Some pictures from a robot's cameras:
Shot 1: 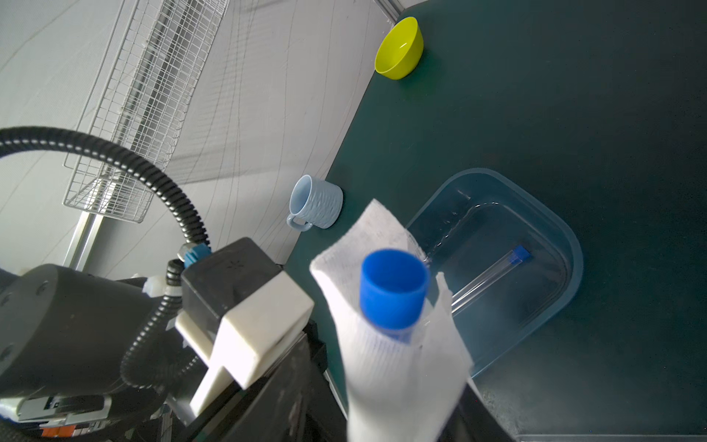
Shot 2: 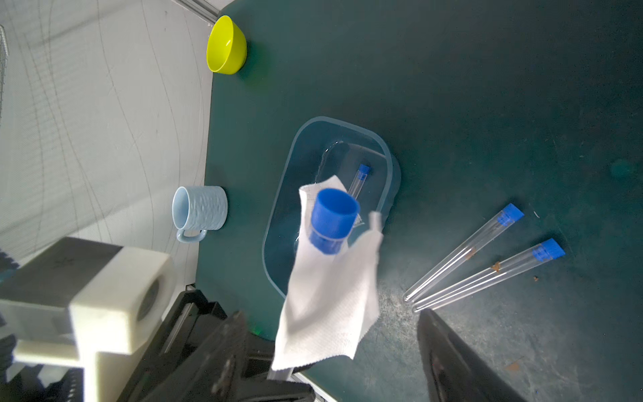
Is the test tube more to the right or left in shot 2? right
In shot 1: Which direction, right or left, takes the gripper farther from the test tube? left
